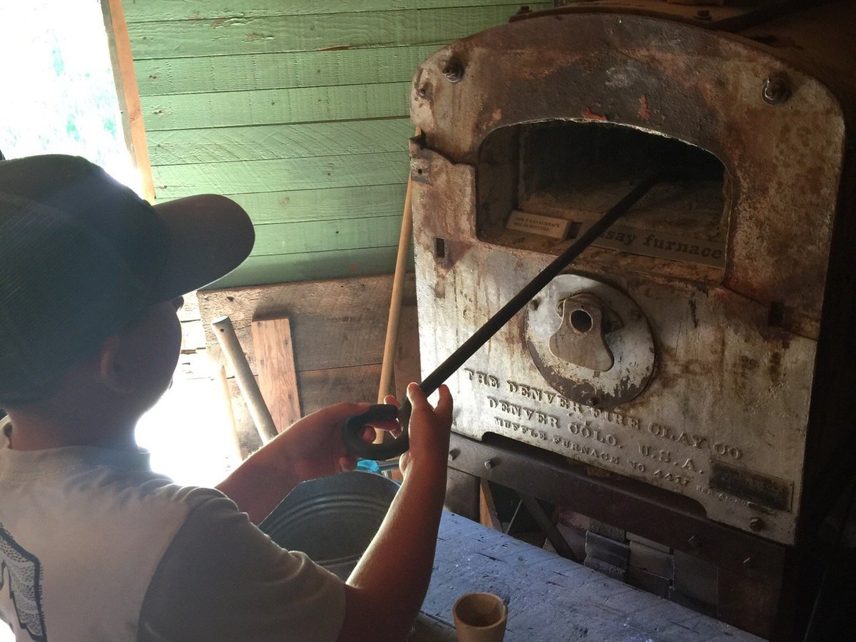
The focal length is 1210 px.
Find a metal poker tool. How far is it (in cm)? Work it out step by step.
Location: (478, 338)
Edges: (352, 454), (670, 176)
Apparent size = sqrt((670 - 352)^2 + (454 - 176)^2) = 422 px
Physical size: about 60.1 cm
Distance = focal length * physical size / apparent size = 1210 * 60.1 / 422 = 172.3 cm
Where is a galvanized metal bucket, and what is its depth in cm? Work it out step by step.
Location: (332, 518)
Edges: (274, 541), (397, 488)
Apparent size = sqrt((397 - 274)^2 + (541 - 488)^2) = 134 px
Physical size: about 23.9 cm
Distance = focal length * physical size / apparent size = 1210 * 23.9 / 134 = 215.8 cm
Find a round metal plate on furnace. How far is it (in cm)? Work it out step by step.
Location: (589, 341)
Edges: (543, 291), (637, 394)
Apparent size = sqrt((637 - 543)^2 + (394 - 291)^2) = 139 px
Physical size: about 21.9 cm
Distance = focal length * physical size / apparent size = 1210 * 21.9 / 139 = 190.6 cm
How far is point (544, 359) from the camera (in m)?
1.976
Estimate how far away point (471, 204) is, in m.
1.978
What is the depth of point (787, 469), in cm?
179.0
